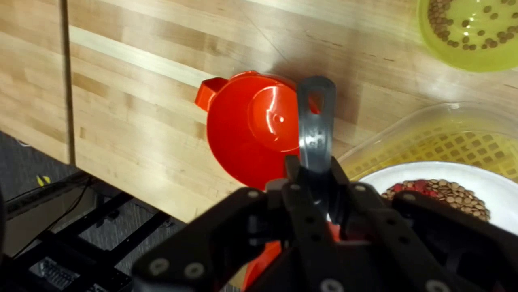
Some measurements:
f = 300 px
Question: What's the overall length of the handle at [315, 123]? A rough figure will do.
Answer: 5 cm

Question: Which of the yellow-green bowl at [495, 59] and the handle at [315, 123] is at the front, depth-wise?
Answer: The handle

